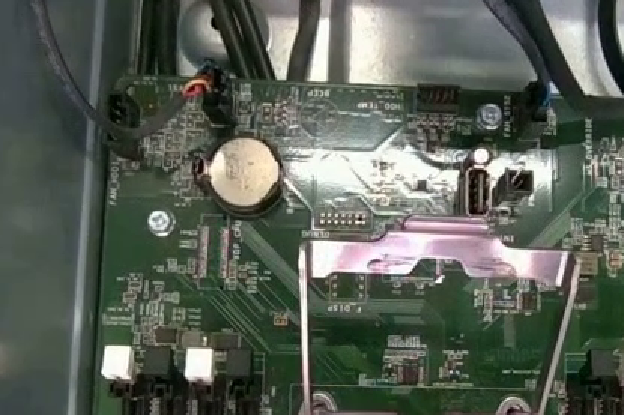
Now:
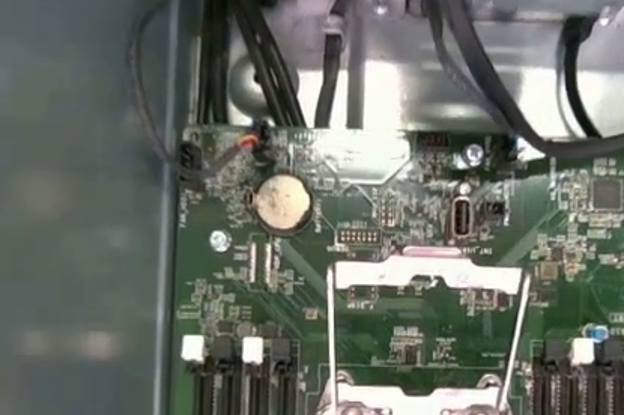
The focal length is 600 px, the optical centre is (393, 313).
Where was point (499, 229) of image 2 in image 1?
[523, 210]
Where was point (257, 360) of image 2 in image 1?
[206, 378]
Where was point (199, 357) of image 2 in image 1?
[125, 374]
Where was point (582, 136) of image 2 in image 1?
[623, 97]
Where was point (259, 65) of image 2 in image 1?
[217, 5]
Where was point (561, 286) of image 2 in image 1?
[602, 283]
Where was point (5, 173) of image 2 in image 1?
out of view
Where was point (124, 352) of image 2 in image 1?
[12, 368]
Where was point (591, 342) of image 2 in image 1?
out of view
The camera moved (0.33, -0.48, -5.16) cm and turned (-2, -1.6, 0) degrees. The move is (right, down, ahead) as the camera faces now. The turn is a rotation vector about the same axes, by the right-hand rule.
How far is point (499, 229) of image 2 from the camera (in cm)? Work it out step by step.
Same point in image 1: (523, 210)
Lens distortion: small
Without the rotation = (523, 210) rotated by (2, 1.6, 0) degrees = (542, 188)
Parallax in x = 542 - 499 = 43 px
Pixels from centre = 542 - 393 = 149 px
Depth = (focal length × move right - pixels from centre × move ahead) / parallax = (600 × 0.33 - 149 × (-5.16)) / 43 = (198 - (-768.84)) / 43 = 966.84 / 43 = 22.5 cm
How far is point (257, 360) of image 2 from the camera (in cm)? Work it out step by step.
Same point in image 1: (206, 378)
Lens distortion: small
Without the rotation = (206, 378) rotated by (2, 1.6, 0) degrees = (225, 356)
Parallax in x = 225 - 257 = -32 px
Pixels from centre = 225 - 393 = -168 px
Depth = (focal length × move right - pixels from centre × move ahead) / parallax = (600 × 0.33 - (-168) × (-5.16)) / (-32) = (198 - 866.88) / (-32) = -668.88 / (-32) = 20.9 cm
